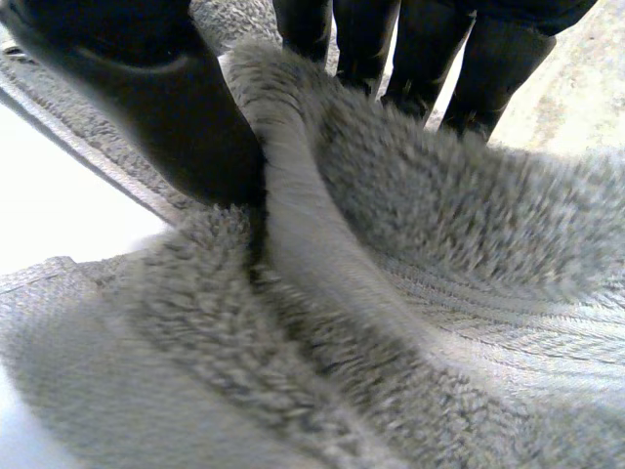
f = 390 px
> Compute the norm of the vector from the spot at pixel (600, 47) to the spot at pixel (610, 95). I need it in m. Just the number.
0.062
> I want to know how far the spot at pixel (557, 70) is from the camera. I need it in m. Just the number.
0.515
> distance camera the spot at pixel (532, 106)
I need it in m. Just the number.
0.538
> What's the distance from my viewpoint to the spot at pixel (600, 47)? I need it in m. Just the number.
0.484
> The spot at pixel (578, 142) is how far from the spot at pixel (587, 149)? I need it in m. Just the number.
0.015
